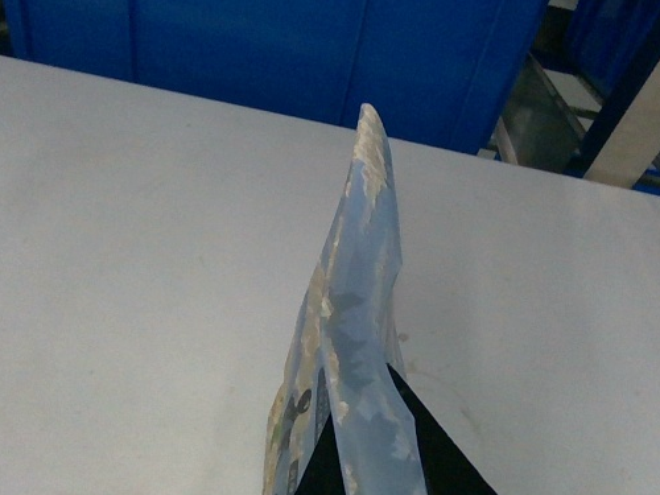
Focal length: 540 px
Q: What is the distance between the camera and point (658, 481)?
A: 24.4 centimeters.
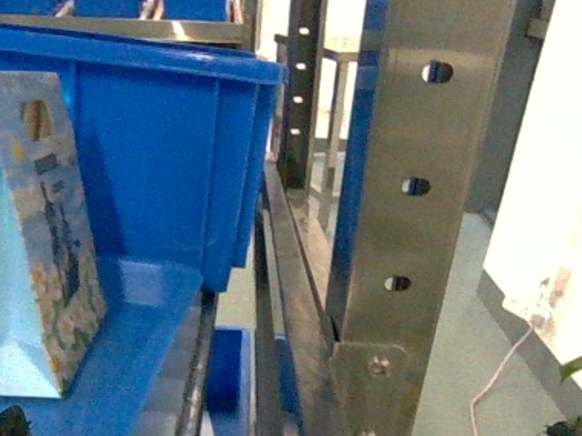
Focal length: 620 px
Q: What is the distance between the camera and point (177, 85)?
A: 41.8 centimeters.
